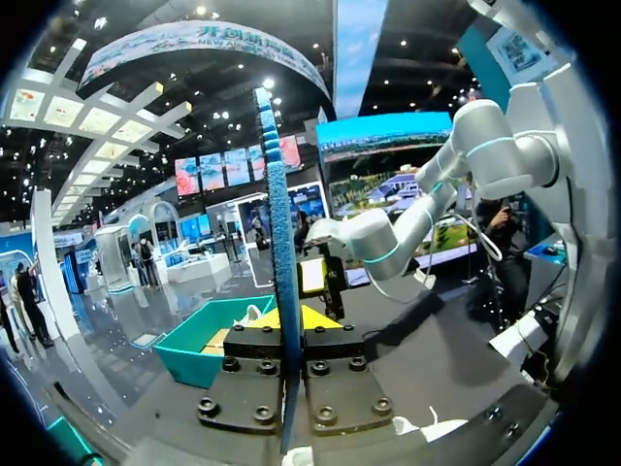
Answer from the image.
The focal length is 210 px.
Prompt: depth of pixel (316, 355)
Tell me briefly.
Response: Roughly 0.2 feet.

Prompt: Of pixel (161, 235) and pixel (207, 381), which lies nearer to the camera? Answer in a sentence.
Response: I'd say pixel (207, 381).

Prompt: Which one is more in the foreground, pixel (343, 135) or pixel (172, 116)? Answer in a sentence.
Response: Pixel (343, 135) is closer to the camera.

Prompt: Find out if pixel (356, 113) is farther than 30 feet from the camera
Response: no

